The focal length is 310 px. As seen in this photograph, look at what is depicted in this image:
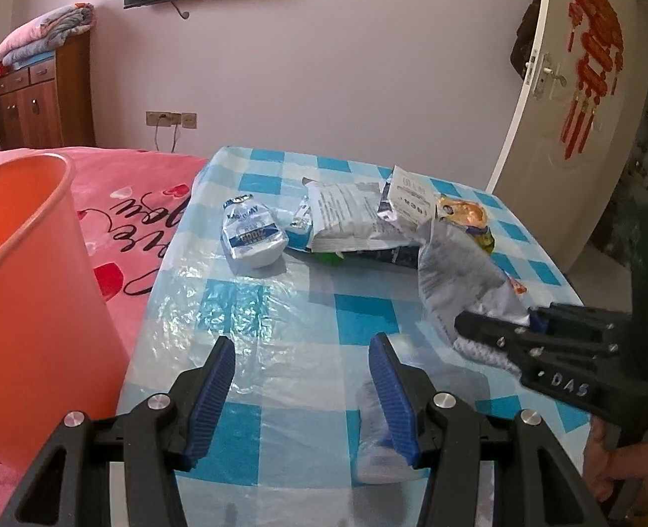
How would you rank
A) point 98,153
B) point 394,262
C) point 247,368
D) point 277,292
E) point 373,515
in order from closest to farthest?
1. point 373,515
2. point 247,368
3. point 277,292
4. point 394,262
5. point 98,153

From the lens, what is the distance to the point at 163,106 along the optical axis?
4.562 ft

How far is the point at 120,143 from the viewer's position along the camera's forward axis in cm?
153.1

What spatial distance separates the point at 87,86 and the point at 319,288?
2.075m

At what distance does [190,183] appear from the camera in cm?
58.7

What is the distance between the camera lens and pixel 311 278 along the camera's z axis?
0.929 ft

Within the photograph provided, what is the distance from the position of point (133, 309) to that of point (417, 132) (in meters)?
1.473

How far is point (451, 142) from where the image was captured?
140.7 centimetres

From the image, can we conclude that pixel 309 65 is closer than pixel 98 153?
No

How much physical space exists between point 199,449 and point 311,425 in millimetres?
127

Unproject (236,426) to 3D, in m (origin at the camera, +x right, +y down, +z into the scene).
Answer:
(-0.053, 0.102, 0.166)

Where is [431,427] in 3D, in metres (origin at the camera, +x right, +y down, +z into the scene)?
(0.030, 0.044, 0.071)

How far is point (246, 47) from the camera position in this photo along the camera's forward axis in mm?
1187

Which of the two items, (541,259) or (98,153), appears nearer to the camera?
(541,259)

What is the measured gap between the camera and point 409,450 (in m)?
0.068

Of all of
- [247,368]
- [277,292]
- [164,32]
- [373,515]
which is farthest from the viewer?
[164,32]

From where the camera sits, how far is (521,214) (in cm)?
124.0

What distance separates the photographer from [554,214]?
50.12 inches

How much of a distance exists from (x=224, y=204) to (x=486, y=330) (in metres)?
0.279

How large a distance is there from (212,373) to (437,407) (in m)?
0.069

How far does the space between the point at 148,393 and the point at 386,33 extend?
5.010 feet

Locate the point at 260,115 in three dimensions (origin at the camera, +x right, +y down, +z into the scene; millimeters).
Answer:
(-316, -760, 1421)

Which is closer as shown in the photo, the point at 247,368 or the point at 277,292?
the point at 247,368
